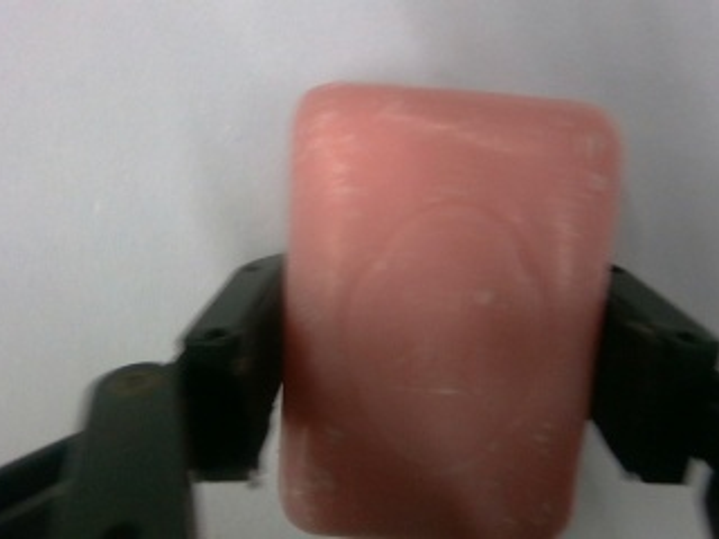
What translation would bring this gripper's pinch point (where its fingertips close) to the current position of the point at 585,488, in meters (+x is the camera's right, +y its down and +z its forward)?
(0.041, 0.046, 0.002)

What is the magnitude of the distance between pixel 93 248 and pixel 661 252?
0.411ft

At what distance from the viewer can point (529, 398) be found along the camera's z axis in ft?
0.228

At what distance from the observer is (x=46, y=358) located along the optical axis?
0.115 metres

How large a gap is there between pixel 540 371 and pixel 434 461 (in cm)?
2.0

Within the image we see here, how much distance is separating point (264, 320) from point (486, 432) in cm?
3.7

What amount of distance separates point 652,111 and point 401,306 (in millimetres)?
75

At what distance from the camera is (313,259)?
0.227ft

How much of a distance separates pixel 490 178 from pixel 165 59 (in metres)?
0.076

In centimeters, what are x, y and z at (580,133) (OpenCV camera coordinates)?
(3.0, -1.8, 6.4)

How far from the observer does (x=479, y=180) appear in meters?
0.065

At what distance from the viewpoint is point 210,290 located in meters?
0.110

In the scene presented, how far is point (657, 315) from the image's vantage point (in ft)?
0.230

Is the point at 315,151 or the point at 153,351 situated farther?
the point at 153,351

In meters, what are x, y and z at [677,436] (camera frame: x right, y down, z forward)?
(0.045, 0.024, 0.067)

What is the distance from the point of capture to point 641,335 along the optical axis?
0.220 ft

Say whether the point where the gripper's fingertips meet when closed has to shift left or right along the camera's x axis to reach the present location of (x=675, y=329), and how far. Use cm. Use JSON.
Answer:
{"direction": "right", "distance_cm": 3.1}

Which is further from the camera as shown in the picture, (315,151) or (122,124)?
(122,124)

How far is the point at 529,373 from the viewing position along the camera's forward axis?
69 mm

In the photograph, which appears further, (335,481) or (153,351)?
(153,351)

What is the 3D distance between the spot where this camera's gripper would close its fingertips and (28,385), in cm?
9.3

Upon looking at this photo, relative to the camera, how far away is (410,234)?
6.6 centimetres

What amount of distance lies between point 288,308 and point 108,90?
0.068 m

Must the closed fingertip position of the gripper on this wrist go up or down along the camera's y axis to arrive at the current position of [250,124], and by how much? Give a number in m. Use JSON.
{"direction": "up", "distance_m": 0.037}

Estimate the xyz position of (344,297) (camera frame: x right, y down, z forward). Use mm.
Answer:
(-2, 4, 69)
